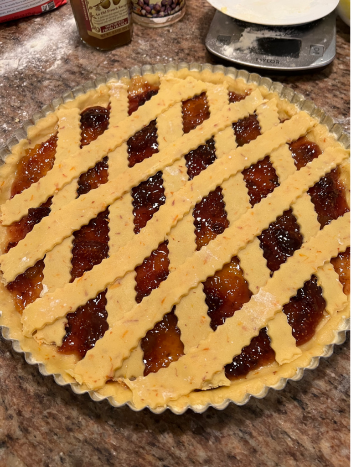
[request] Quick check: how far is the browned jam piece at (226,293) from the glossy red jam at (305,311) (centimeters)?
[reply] It's about 6 cm.
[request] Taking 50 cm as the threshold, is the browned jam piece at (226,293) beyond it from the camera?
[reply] Nope.
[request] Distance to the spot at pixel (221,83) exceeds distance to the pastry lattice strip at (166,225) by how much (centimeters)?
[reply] Looks like 8 cm.
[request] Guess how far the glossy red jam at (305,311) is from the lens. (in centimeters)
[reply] Estimated at 38 cm.
